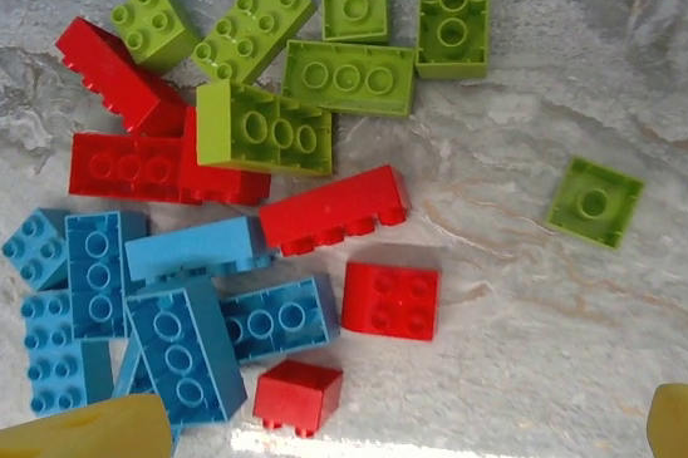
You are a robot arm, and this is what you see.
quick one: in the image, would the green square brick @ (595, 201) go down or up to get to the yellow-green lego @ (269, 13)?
up
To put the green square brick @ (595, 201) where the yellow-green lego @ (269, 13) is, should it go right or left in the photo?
left
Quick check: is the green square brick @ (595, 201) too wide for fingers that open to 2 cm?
Yes
